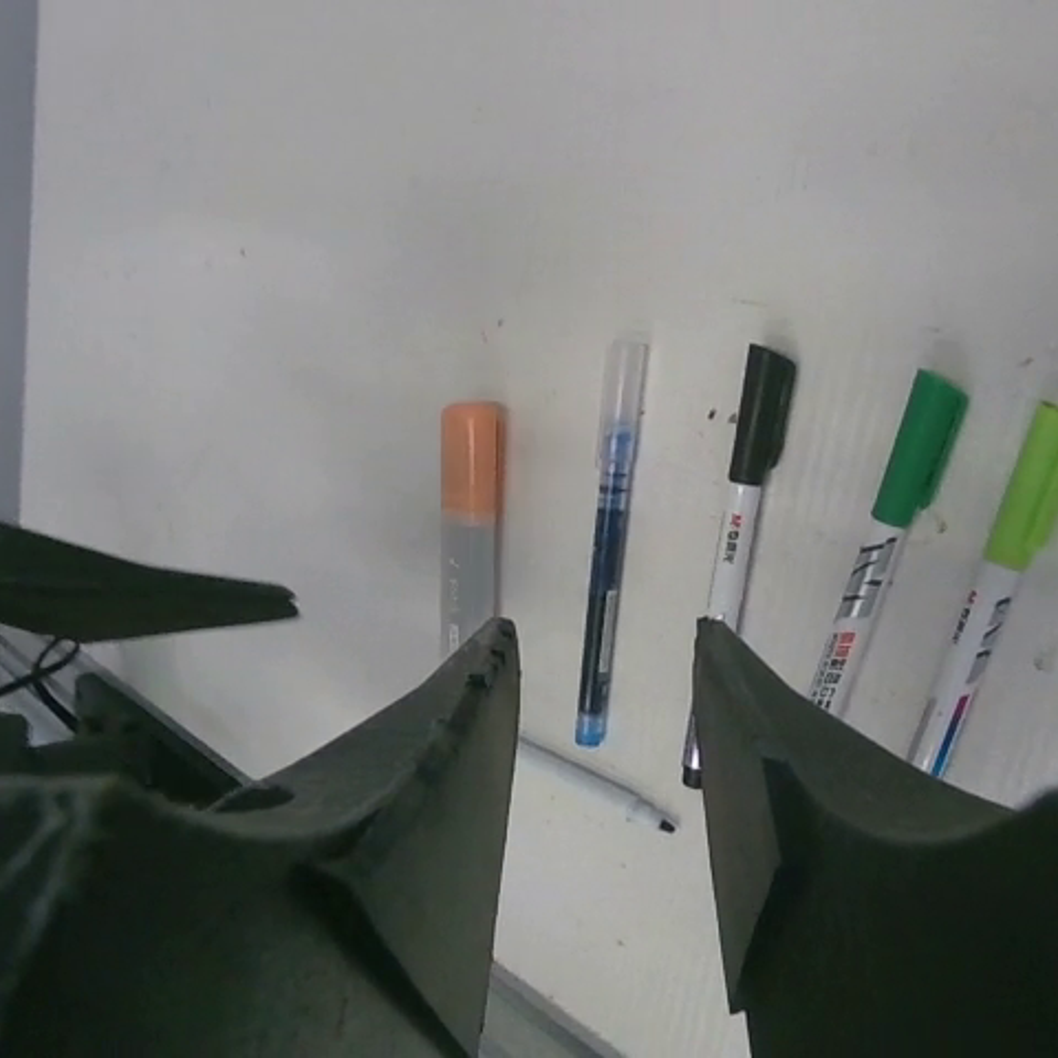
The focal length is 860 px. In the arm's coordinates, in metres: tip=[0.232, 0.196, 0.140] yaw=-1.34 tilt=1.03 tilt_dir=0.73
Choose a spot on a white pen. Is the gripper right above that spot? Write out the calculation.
White pen: pixel (768, 386)
Where the gripper would land: (863, 588)
Gap right in the picture ≈ -0.029 m
Gap up in the picture ≈ 0.058 m
Picture right, in the arm's axes = (cos(yaw), sin(yaw)) = (cos(-1.34), sin(-1.34)) = (0.229, -0.973)
Picture up, in the arm's axes = (-sin(yaw), cos(yaw)) = (0.973, 0.229)
Move = gap right · picture right + gap up · picture up = -0.029 · (0.229, -0.973) + 0.058 · (0.973, 0.229) = (0.050, 0.041) m
New position = tip + move = (0.232, 0.196) + (0.050, 0.041) = (0.282, 0.237) m
Distance to move = √(0.050² + 0.041²) = 0.065 m
Lined up (within 0.02 m)? 0.065 ≥ 0.02, so no
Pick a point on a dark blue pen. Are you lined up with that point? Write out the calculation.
Dark blue pen: pixel (624, 373)
Where the gripper would land: (863, 588)
Gap right in the picture ≈ -0.085 m
Gap up in the picture ≈ 0.067 m
Picture right, in the arm's axes = (cos(yaw), sin(yaw)) = (cos(-1.34), sin(-1.34)) = (0.229, -0.973)
Picture up, in the arm's axes = (-sin(yaw), cos(yaw)) = (0.973, 0.229)
Move = gap right · picture right + gap up · picture up = -0.085 · (0.229, -0.973) + 0.067 · (0.973, 0.229) = (0.046, 0.098) m
New position = tip + move = (0.232, 0.196) + (0.046, 0.098) = (0.278, 0.294) m
Distance to move = √(0.046² + 0.098²) = 0.108 m
Lined up (within 0.02 m)? 0.108 ≥ 0.02, so no
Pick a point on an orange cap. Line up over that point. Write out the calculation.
Orange cap: pixel (472, 428)
Where the gripper would land: (863, 588)
Gap right in the picture ≈ -0.147 m
Gap up in the picture ≈ 0.051 m
Picture right, in the arm's axes = (cos(yaw), sin(yaw)) = (cos(-1.34), sin(-1.34)) = (0.229, -0.973)
Picture up, in the arm's axes = (-sin(yaw), cos(yaw)) = (0.973, 0.229)
Move = gap right · picture right + gap up · picture up = -0.147 · (0.229, -0.973) + 0.051 · (0.973, 0.229) = (0.016, 0.155) m
New position = tip + move = (0.232, 0.196) + (0.016, 0.155) = (0.248, 0.351) m
Distance to move = √(0.016² + 0.155²) = 0.156 m
Lined up to begin with (within 0.02 m)? 0.156 ≥ 0.02, so no
